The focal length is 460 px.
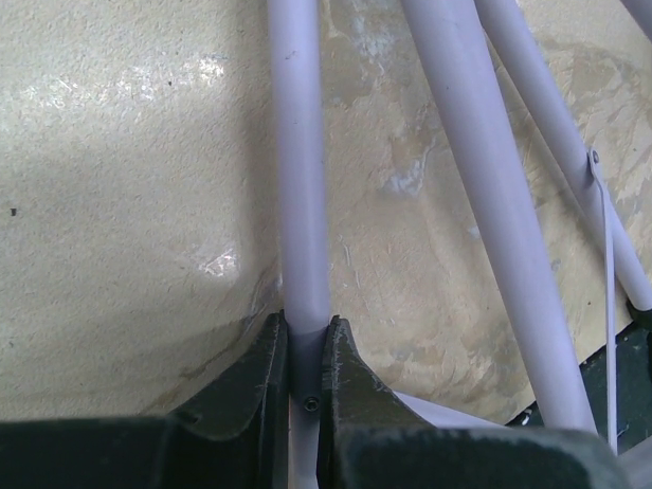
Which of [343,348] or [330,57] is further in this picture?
[330,57]

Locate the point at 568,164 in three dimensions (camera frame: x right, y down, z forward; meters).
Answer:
(0.113, -0.037, 0.209)

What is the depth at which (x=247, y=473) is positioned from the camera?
0.164 ft

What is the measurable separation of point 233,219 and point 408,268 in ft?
0.246

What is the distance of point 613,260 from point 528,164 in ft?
0.309

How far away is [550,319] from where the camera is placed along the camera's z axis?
151mm

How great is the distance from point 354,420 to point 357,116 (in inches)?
4.41

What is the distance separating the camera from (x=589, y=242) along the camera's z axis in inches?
9.91

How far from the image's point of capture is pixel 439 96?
0.421ft

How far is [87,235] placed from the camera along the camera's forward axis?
0.386 ft

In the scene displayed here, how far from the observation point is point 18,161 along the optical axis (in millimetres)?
108

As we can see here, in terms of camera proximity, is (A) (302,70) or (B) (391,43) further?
(B) (391,43)

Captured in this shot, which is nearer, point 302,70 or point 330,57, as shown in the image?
point 302,70

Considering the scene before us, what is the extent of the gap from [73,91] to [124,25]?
0.070ft

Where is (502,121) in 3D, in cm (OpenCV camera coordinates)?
(5.0, -3.5, 12.8)

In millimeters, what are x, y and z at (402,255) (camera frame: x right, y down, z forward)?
(30, 4, 177)

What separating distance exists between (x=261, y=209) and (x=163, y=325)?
0.148ft

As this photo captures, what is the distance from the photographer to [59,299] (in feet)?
0.381

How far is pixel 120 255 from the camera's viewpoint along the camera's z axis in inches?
4.83

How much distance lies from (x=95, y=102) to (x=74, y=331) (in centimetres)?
5.9

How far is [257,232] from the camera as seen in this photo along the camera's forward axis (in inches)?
5.63
